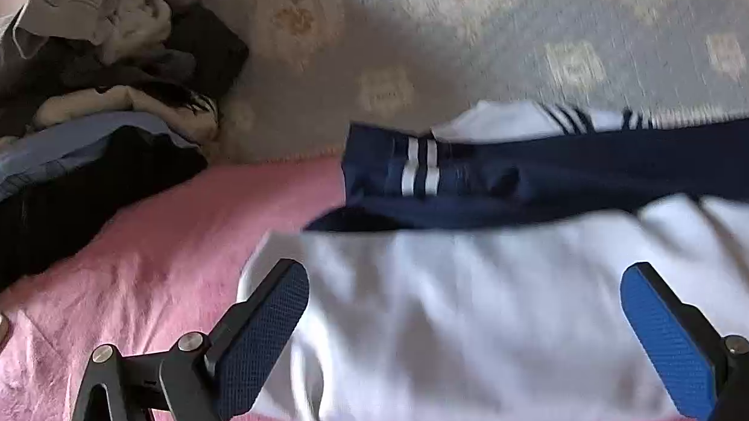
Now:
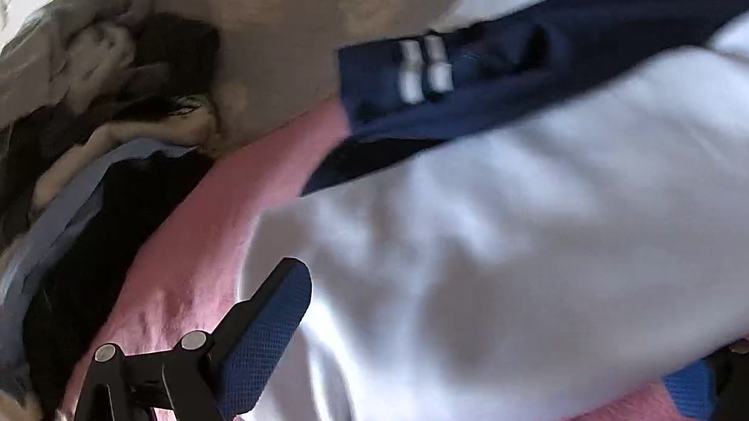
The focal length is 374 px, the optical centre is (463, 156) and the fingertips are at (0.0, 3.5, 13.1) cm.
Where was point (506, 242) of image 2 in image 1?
[453, 315]
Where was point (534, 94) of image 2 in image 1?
[496, 217]
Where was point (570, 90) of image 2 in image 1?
[523, 221]
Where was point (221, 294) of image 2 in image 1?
[203, 280]
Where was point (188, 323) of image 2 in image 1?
[160, 292]
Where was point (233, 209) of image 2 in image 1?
[221, 215]
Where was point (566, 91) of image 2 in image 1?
[520, 221]
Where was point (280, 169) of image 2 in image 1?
[272, 199]
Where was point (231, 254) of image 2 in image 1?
[217, 252]
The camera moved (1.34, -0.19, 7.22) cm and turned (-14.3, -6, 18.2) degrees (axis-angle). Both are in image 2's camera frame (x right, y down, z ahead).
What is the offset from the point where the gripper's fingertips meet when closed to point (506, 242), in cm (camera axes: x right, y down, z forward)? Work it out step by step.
Match in image 1: (453, 315)
Lens distortion: too large to triangulate
Estimated depth ≈ 13.0 cm
Right of the camera = (x − centre x) × depth / focal length = (506 − 463) × 13.0 / 374 = 1.5 cm
Down from the camera = (y − centre y) × depth / focal length = (242 − 156) × 13.0 / 374 = 3.0 cm
From the fingertips = (right, down, depth) − fingertips = (1.5, 3.0, 13.0) − (0.0, 3.5, 13.1) = (1.5, -0.5, -0.1) cm
Would the fingertips close on that exact spot? yes
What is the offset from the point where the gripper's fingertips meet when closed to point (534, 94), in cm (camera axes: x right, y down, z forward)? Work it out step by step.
Match in image 1: (496, 217)
Lens distortion: too large to triangulate
Estimated depth ≈ 17.7 cm
Right of the camera = (x − centre x) × depth / focal length = (534 − 463) × 17.7 / 374 = 3.4 cm
Down from the camera = (y − centre y) × depth / focal length = (94 − 156) × 17.7 / 374 = -2.9 cm
From the fingertips = (right, down, depth) − fingertips = (3.4, -2.9, 17.7) − (0.0, 3.5, 13.1) = (3.4, -6.4, 4.6) cm
Would the fingertips close on that exact spot? no
